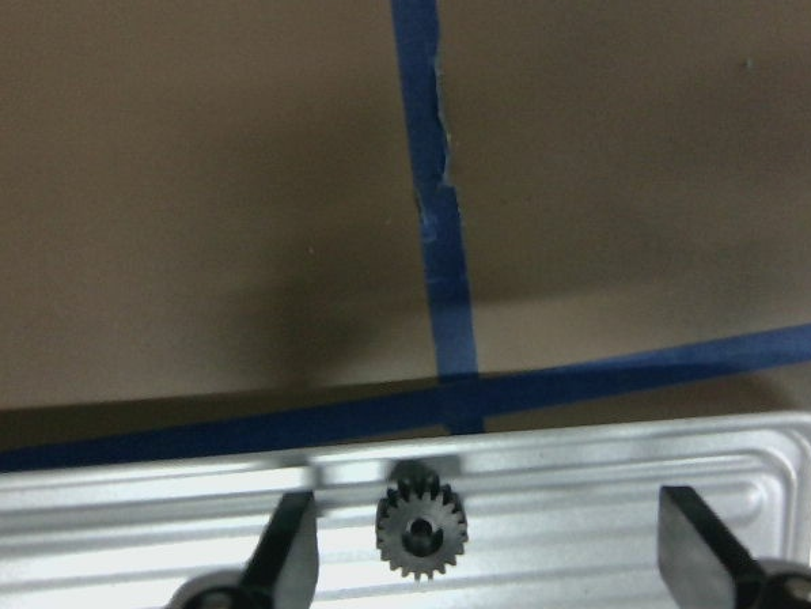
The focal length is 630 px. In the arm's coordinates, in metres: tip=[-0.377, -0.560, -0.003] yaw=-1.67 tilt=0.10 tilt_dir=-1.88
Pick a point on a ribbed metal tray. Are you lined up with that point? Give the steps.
Ribbed metal tray: at (560, 500)
Where the gripper would land: (480, 499)
Gap right in the picture: about 0.022 m
Gap up in the picture: about -0.002 m
Picture right, in the arm's axes = (cos(yaw), sin(yaw)) = (cos(-1.67), sin(-1.67)) = (-0.099, -0.995)
Picture up, in the arm's axes = (-sin(yaw), cos(yaw)) = (0.995, -0.099)
Move = gap right * picture right + gap up * picture up = 0.022 * (-0.099, -0.995) + (-0.002) * (0.995, -0.099) = (-0.004, -0.022) m
Goal = tip + move = (-0.377, -0.560) + (-0.004, -0.022) = (-0.381, -0.582) m
Length of the move = sqrt((-0.004)^2 + (-0.022)^2) = 0.022 m
Lined up (within 0.02 m)? 0.022 >= 0.02, so no
